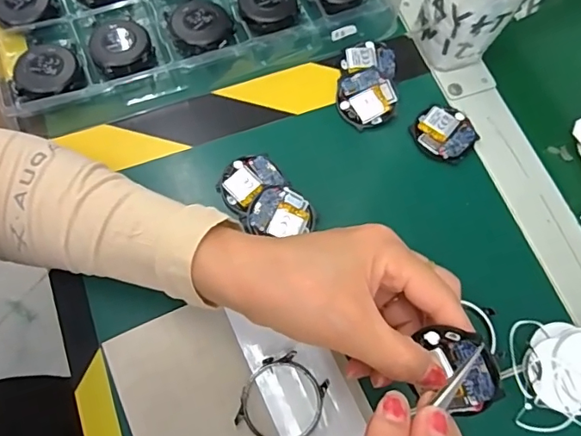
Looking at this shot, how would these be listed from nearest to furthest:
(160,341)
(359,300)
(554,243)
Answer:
1. (359,300)
2. (160,341)
3. (554,243)

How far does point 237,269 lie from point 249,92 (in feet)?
0.593

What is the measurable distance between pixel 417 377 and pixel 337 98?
21.4 cm

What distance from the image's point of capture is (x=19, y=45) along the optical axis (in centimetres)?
36.9

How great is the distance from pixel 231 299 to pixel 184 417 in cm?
9.8

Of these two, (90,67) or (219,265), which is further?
(90,67)

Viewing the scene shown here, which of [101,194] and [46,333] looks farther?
[46,333]

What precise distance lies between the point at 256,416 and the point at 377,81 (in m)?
0.240

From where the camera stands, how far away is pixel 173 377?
292 millimetres

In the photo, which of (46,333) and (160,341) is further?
(46,333)

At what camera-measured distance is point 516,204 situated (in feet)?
1.154

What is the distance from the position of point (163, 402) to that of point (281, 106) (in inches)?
8.45

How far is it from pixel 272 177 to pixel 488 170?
15.0cm

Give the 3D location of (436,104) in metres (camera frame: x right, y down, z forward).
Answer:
(0.105, -0.081, 0.371)

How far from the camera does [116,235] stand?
0.255m

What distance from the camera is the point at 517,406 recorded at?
0.977 ft

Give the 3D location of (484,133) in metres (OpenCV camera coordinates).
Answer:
(0.138, -0.060, 0.372)

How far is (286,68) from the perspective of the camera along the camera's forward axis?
1.249 ft

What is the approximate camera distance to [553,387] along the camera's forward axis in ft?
0.971

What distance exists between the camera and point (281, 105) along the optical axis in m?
0.369

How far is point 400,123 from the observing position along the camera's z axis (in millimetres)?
366

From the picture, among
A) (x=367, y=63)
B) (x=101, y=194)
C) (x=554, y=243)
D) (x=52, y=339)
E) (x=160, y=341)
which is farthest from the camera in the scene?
(x=52, y=339)

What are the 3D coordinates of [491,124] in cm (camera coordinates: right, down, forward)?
(14.6, -6.8, 37.8)
